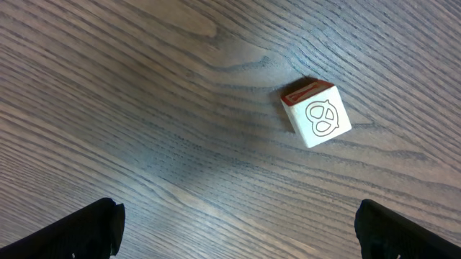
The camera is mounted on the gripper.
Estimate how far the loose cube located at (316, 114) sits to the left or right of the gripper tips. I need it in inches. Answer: 2.0 inches right
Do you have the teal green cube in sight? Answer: no
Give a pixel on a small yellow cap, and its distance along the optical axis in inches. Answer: This image doesn't seem to have a small yellow cap in it.
